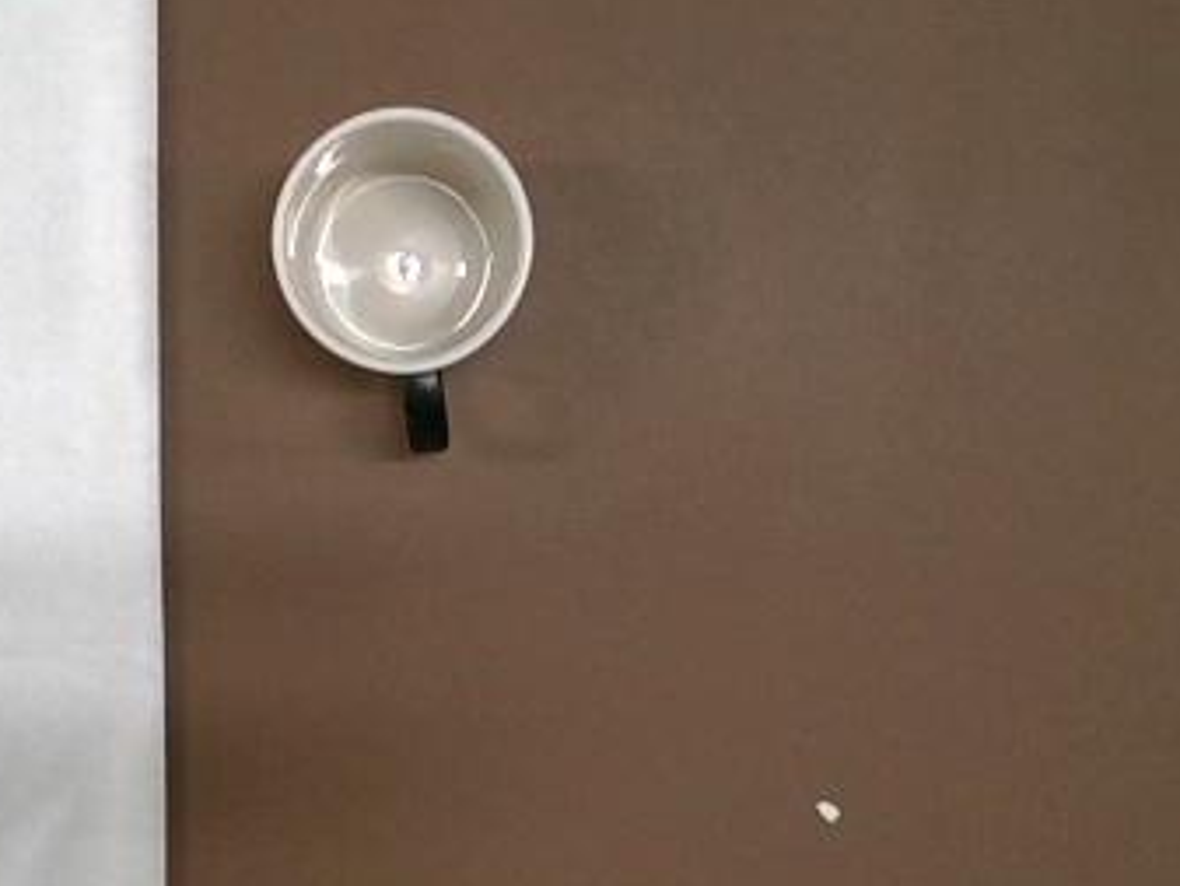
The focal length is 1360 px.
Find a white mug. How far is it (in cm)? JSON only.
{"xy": [400, 225], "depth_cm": 56.7}
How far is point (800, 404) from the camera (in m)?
0.581
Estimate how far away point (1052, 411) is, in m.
0.579
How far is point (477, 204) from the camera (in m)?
0.556
